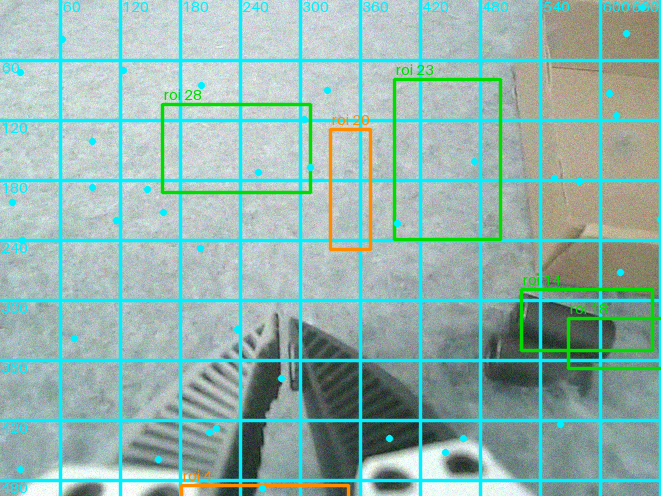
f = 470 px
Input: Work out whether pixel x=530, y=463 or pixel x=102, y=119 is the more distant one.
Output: pixel x=102, y=119
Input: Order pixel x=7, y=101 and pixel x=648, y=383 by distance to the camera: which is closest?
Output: pixel x=648, y=383
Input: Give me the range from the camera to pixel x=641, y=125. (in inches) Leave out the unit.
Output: 10.7
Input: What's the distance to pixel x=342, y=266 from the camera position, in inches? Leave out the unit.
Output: 9.2
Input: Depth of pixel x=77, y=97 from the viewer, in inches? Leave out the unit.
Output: 11.4
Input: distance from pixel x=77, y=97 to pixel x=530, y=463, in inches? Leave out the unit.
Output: 12.4
